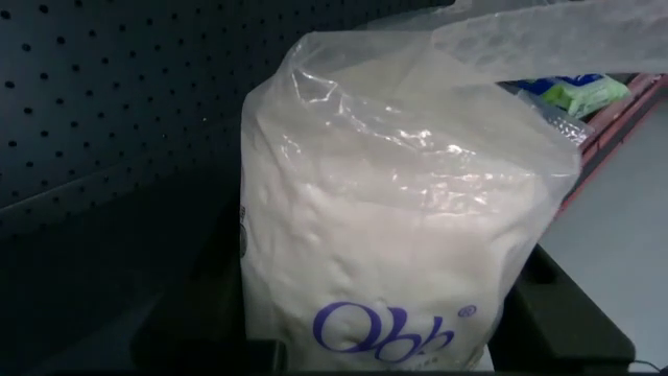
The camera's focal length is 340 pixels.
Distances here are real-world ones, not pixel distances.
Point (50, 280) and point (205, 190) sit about 7 inches from each other.
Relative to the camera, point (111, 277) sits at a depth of 14 inches.
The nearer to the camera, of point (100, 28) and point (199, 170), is point (100, 28).
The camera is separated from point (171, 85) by 15 inches.
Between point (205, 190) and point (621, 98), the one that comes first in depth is point (205, 190).
